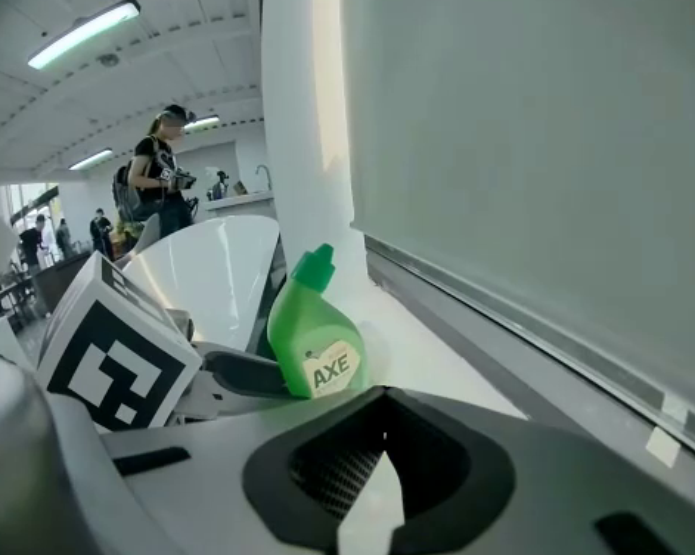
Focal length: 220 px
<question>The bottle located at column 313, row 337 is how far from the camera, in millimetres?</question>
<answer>About 182 mm.</answer>
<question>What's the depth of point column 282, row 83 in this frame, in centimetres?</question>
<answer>About 40.2 cm.</answer>
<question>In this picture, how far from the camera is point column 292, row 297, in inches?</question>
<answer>About 7.0 in.</answer>
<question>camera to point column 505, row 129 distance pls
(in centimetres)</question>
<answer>About 10.4 cm.</answer>
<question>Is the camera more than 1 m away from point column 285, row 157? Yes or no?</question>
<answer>No.</answer>
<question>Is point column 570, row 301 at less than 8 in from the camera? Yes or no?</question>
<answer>Yes.</answer>
